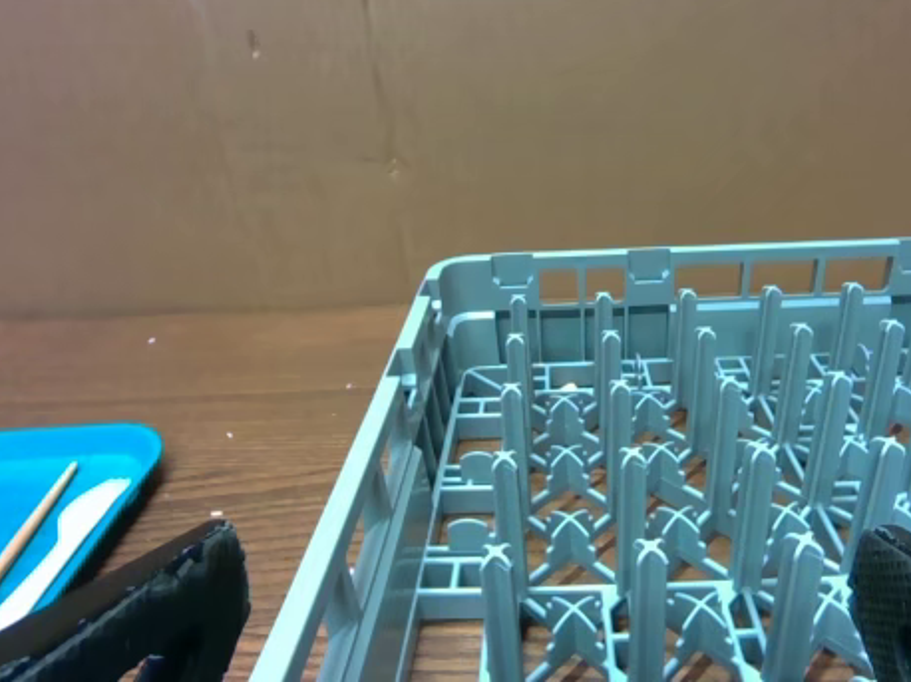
**How far is the grey dish rack located at (836, 426) from where the fingertips are, in mm?**
Approximately 272 mm.

